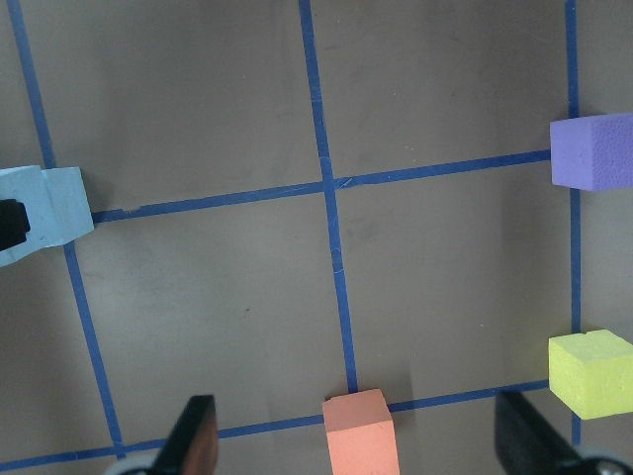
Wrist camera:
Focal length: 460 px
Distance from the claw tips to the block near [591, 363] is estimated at 0.355 meters.
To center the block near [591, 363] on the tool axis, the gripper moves 0.236 meters right and 0.085 meters down.
